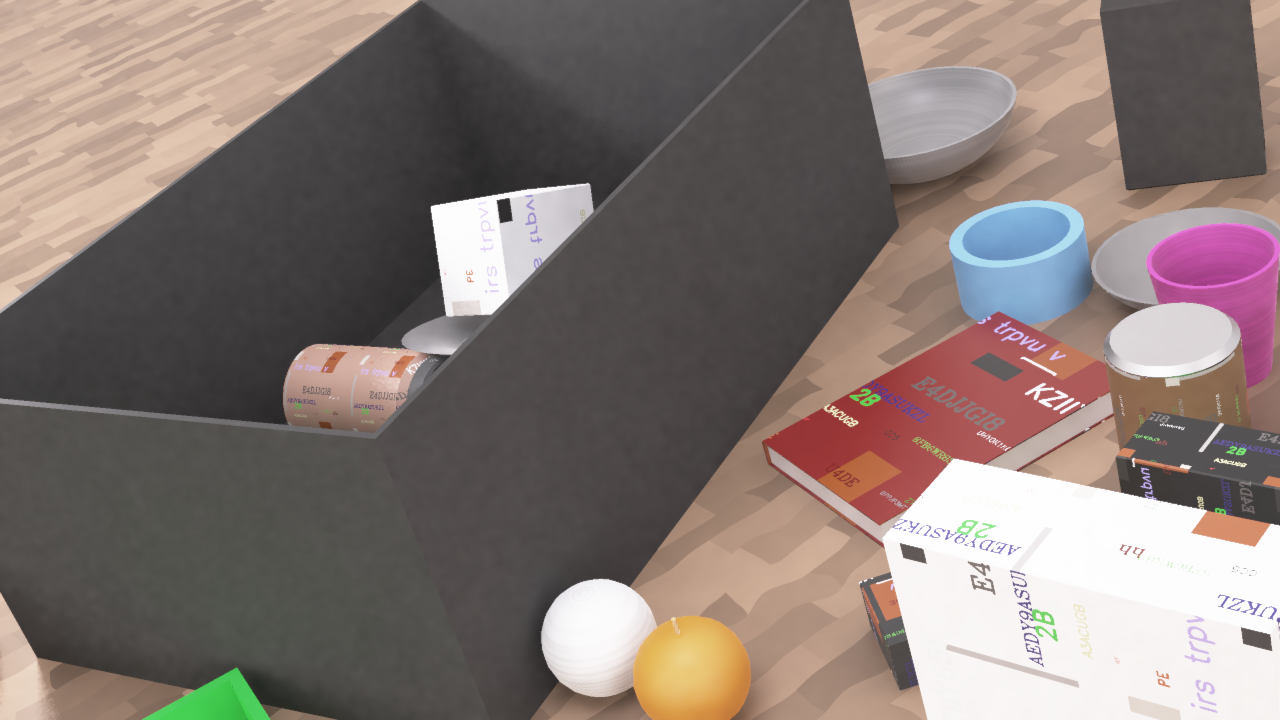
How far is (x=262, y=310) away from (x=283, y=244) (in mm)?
56

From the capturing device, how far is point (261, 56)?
7.493ft

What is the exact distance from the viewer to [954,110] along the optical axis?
1.56 m

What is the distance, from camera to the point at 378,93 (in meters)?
1.50

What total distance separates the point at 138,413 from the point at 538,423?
22.4 centimetres

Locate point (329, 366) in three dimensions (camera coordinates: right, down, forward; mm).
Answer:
(-227, 5, 1323)

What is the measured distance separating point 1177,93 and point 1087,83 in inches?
9.46

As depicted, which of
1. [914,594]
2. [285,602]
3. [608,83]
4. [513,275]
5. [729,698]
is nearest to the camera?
[914,594]

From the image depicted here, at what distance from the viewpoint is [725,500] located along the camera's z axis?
3.874ft

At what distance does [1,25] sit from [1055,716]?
243.6 cm

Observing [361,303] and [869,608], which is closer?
[869,608]

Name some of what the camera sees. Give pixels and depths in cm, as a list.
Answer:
- ball (596, 636): 100.5 cm
- box (502, 242): 132.8 cm

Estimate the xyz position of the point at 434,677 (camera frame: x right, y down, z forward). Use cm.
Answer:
(-11.5, 17.8, 101.6)

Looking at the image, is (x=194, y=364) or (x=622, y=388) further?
(x=194, y=364)

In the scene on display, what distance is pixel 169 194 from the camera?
1315mm

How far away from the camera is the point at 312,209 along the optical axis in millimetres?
1442

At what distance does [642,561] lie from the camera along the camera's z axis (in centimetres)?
114.0

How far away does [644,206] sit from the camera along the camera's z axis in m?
1.12
